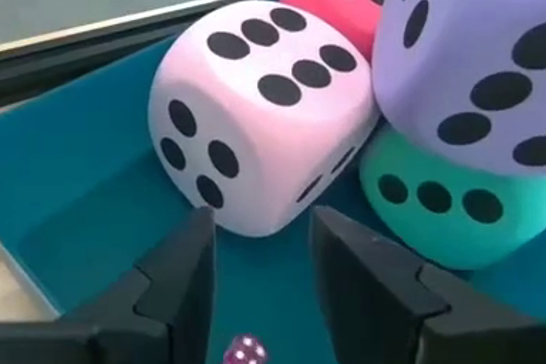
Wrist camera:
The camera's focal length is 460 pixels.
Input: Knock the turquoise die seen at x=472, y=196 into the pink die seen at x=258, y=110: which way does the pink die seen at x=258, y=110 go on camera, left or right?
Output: left
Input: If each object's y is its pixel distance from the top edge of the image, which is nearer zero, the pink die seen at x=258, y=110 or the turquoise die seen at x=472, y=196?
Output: the pink die
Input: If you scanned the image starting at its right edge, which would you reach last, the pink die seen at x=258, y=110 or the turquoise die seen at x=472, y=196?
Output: the pink die
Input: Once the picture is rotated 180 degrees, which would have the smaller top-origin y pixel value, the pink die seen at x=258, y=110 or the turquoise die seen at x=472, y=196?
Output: the turquoise die
